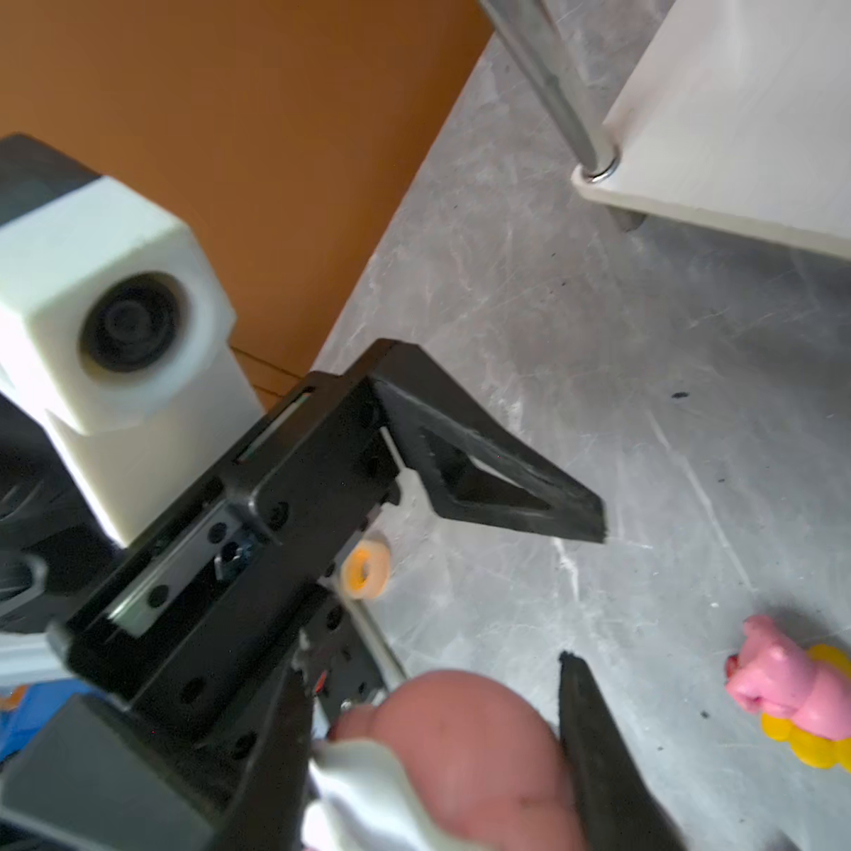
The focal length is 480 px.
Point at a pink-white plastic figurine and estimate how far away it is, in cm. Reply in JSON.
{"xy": [820, 698], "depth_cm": 22.0}
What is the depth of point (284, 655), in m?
0.145
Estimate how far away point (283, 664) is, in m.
0.144
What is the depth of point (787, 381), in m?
0.295
